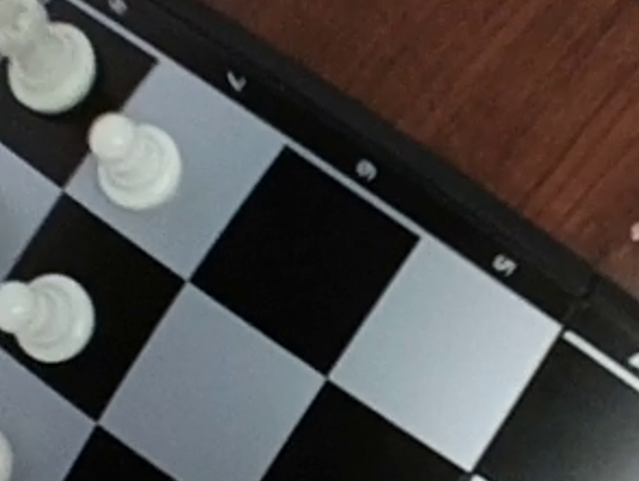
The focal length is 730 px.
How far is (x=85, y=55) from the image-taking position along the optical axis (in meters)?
0.14

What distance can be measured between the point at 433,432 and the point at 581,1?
0.11m

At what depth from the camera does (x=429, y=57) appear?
159mm

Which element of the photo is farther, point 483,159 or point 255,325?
point 483,159

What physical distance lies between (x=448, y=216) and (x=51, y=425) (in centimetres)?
8.5

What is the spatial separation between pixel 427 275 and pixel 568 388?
0.04m

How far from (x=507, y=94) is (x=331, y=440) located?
8.4 centimetres

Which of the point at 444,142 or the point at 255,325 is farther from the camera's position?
the point at 444,142

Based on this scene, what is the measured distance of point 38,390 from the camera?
13.3 cm

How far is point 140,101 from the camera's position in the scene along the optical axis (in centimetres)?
14.2

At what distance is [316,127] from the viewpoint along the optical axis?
14.1cm

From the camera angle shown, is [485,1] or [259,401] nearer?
[259,401]

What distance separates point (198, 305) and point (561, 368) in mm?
69

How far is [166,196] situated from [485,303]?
63 mm

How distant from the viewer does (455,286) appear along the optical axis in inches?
5.31

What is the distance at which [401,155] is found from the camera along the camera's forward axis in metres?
0.14

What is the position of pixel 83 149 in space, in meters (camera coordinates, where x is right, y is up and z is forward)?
(-0.047, 0.018, 0.140)

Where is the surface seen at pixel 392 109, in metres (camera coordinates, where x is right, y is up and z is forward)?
(0.015, 0.028, 0.157)

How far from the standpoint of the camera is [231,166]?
0.457 ft

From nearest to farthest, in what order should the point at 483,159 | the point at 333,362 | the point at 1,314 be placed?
1. the point at 1,314
2. the point at 333,362
3. the point at 483,159

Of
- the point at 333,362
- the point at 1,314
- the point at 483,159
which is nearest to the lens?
the point at 1,314

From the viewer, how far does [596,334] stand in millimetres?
133

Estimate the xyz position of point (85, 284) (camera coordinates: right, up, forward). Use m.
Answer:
(-0.045, -0.007, 0.136)
